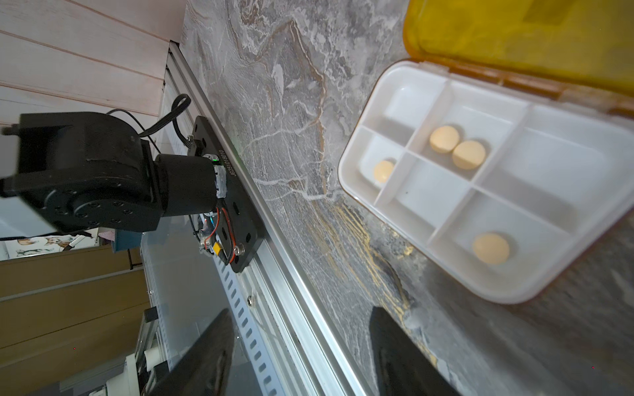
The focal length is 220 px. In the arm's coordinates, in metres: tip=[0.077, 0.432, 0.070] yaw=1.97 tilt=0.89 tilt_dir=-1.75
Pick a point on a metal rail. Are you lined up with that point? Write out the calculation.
Metal rail: at (274, 240)
Where the gripper would land if it went straight down: (372, 282)
Gap right in the image ≈ -0.099 m
Gap up in the image ≈ 0.008 m
Image right, in the arm's axes = (cos(yaw), sin(yaw)) = (cos(1.97), sin(1.97)) = (-0.389, 0.921)
Image up, in the arm's axes = (-sin(yaw), cos(yaw)) = (-0.921, -0.389)
Move = gap right × image right + gap up × image up = -0.099 × (-0.389, 0.921) + 0.008 × (-0.921, -0.389) = (0.031, -0.094) m
Target = tip + move = (0.077, 0.432) + (0.031, -0.094) = (0.108, 0.338) m
Distance to move = √(0.031² + (-0.094)²) = 0.099 m
Lined up (within 0.02 m)? 0.099 ≥ 0.02, so no
